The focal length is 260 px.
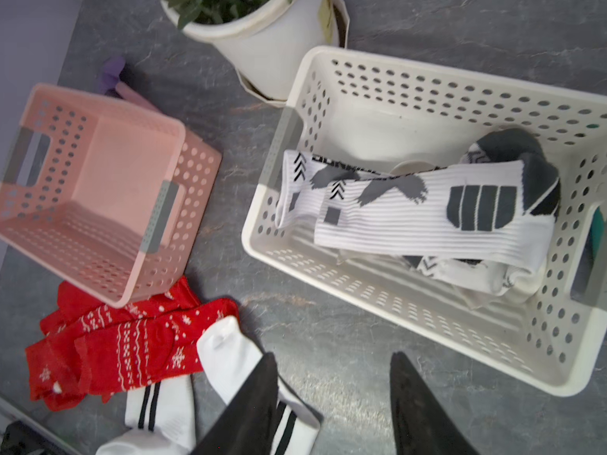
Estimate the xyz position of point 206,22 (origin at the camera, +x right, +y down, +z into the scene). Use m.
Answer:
(-0.085, -0.169, 0.239)

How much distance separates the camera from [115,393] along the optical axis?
417 millimetres

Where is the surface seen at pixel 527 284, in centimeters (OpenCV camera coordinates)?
(21.6, 5.1, 23.2)

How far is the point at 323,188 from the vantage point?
1.001 feet

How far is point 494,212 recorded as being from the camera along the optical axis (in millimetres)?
215

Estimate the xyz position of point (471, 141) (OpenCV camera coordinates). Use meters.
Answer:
(0.186, -0.089, 0.270)

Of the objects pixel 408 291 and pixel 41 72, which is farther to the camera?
pixel 41 72

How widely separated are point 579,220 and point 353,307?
22.5 cm

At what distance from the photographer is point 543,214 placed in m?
0.20

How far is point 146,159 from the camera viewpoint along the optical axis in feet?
1.41

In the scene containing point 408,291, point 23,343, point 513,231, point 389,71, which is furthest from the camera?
point 23,343

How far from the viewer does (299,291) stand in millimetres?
330

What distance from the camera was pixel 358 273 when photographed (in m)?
0.30

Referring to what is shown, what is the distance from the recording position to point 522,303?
0.24m

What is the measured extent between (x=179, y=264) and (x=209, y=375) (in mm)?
137

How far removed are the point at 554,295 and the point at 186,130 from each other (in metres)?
0.40

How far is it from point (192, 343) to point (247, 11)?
360mm

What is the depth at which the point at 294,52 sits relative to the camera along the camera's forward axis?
0.888 ft

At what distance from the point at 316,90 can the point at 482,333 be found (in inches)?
11.37

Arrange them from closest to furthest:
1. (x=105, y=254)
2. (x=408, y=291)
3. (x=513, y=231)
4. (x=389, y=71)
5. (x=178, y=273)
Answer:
(x=513, y=231) < (x=389, y=71) < (x=408, y=291) < (x=178, y=273) < (x=105, y=254)

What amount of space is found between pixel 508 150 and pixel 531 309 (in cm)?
14.4

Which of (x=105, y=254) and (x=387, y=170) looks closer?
(x=387, y=170)

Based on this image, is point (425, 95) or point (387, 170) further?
point (387, 170)
